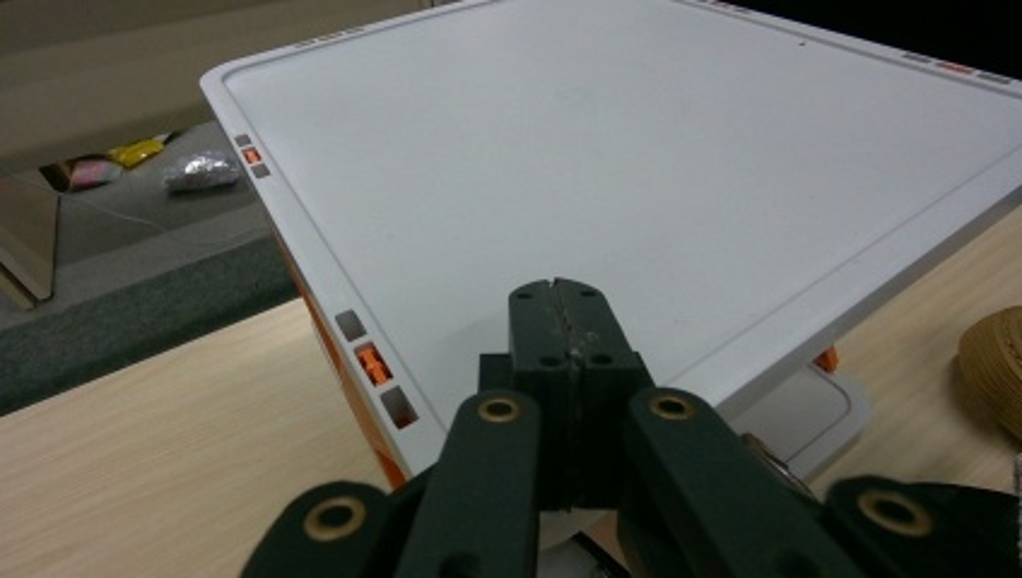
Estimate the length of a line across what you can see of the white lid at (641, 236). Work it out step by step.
Physical span ≈ 16.4 cm
Edges: (284, 239), (959, 235)
Apparent span = √((959 - 284)² + (239 - 235)²) = 675 px
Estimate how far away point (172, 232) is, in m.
1.581
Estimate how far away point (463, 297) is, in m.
0.109
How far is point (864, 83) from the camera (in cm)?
19.5
